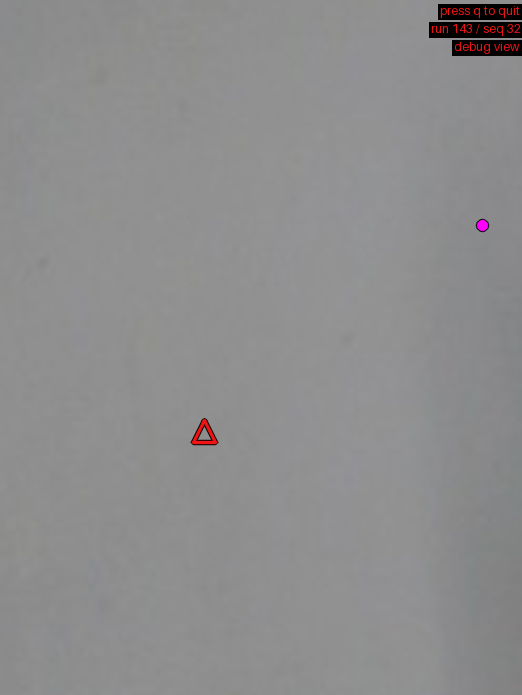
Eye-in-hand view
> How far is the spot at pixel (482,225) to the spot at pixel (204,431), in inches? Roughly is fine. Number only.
4
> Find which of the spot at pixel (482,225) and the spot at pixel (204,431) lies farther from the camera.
spot at pixel (204,431)
